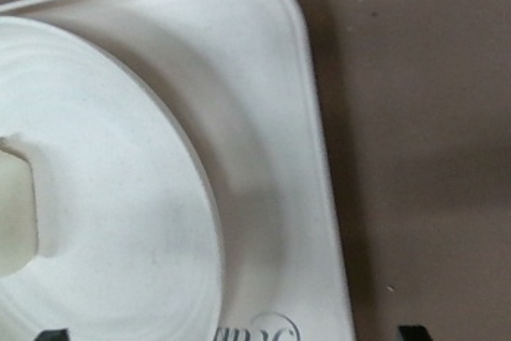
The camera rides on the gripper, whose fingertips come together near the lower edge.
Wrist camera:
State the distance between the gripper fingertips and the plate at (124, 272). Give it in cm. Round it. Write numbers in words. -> fourteen centimetres
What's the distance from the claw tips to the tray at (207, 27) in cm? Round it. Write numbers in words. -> thirteen centimetres
